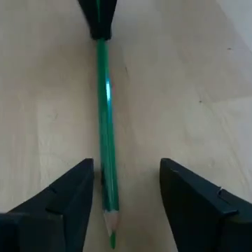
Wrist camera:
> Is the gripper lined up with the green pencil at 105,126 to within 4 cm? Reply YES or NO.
YES
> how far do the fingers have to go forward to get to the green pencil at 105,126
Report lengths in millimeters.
Approximately 15 mm
